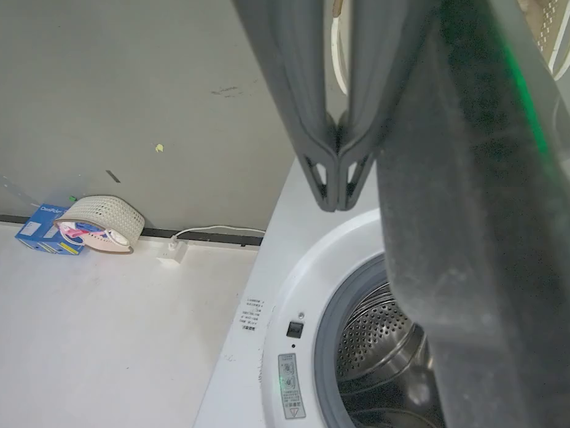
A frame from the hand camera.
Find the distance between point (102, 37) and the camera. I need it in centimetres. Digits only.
72.1
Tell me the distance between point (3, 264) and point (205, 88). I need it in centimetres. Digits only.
144.9
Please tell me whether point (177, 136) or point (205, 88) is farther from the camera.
point (177, 136)
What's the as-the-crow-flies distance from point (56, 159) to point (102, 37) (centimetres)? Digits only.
63.9
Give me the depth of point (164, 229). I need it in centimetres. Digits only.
142.4
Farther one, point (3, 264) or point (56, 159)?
point (3, 264)
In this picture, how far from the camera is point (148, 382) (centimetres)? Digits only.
101.0
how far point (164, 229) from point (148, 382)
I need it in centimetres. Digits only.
63.8
